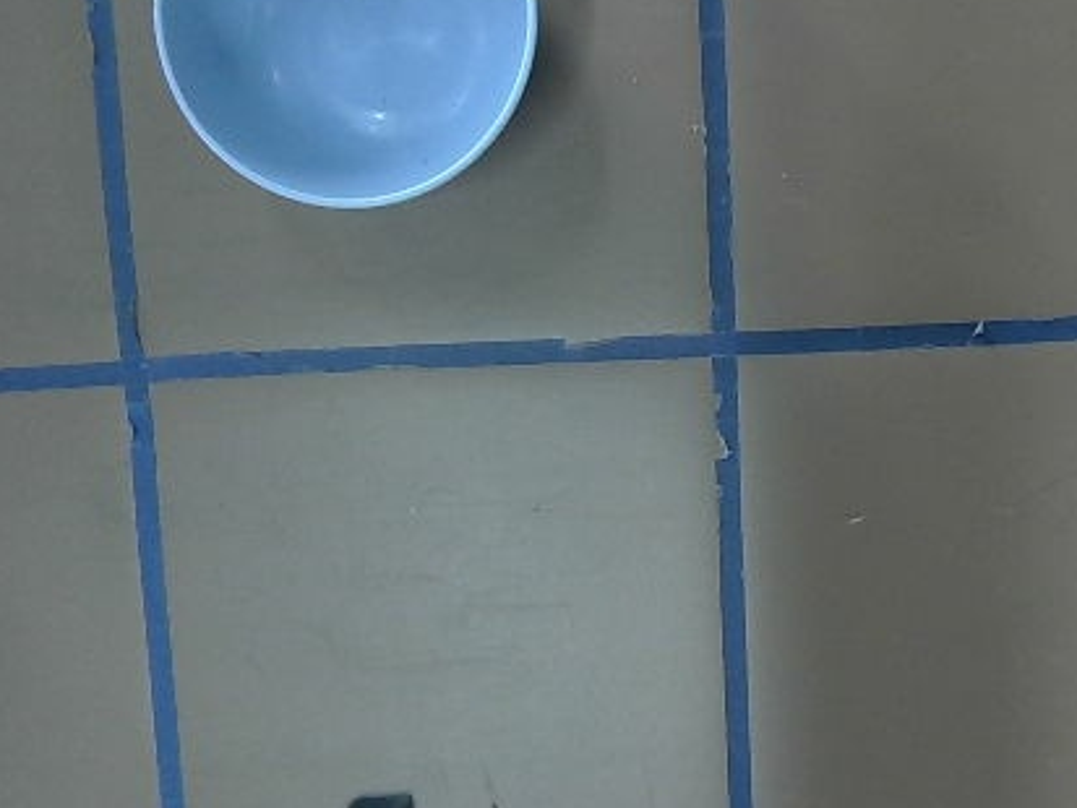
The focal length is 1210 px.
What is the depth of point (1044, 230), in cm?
47.6
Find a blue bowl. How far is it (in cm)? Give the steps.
Location: (345, 1)
Edges: (155, 10), (535, 10)
Size in the image = 535 − 155 = 380 px
Physical size ≈ 13.4 cm
Depth = focal length × physical size ÷ size in the image = 1210 × 13.4 ÷ 380 = 42.7 cm
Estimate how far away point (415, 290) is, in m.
0.487
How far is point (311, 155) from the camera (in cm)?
45.2
